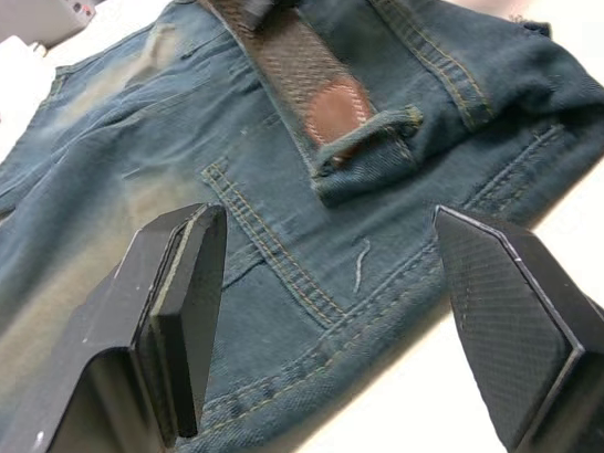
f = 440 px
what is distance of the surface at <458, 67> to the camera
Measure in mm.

180 millimeters

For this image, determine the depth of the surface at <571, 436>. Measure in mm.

65 millimeters

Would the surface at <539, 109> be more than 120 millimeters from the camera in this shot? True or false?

true

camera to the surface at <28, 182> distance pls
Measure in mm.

347 millimeters

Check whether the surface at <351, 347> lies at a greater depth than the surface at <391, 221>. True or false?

false

